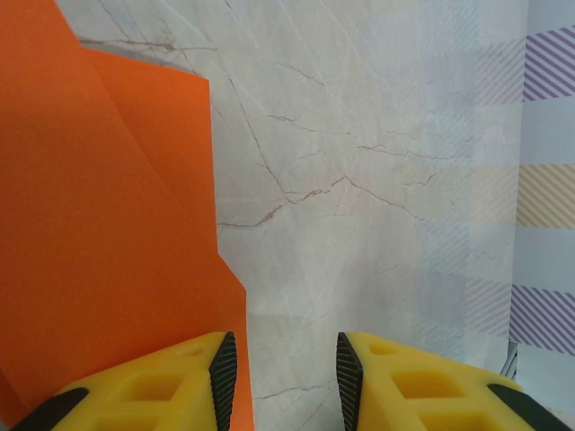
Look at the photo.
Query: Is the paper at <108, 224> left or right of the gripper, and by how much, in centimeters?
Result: left: 3.6 centimeters
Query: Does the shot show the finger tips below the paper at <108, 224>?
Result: yes
